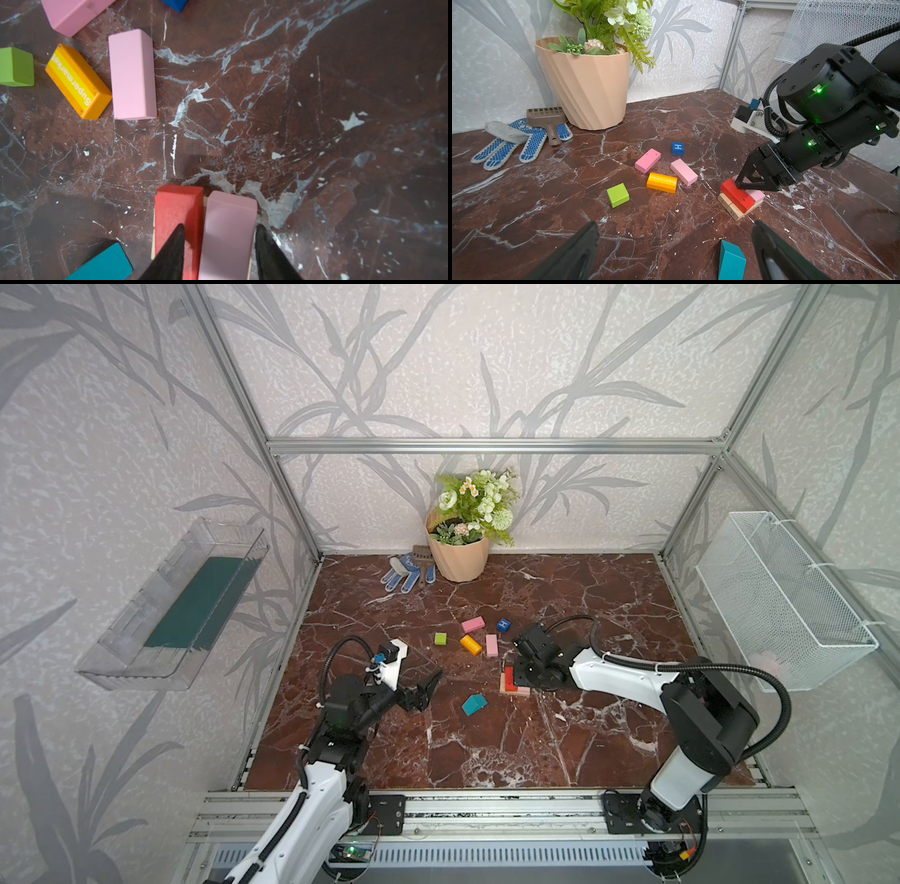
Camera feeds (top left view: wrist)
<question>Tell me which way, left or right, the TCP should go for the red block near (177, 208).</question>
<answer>Left</answer>
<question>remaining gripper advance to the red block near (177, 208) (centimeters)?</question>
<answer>0.9 cm</answer>
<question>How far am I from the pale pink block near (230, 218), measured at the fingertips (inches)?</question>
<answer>0.4 in</answer>
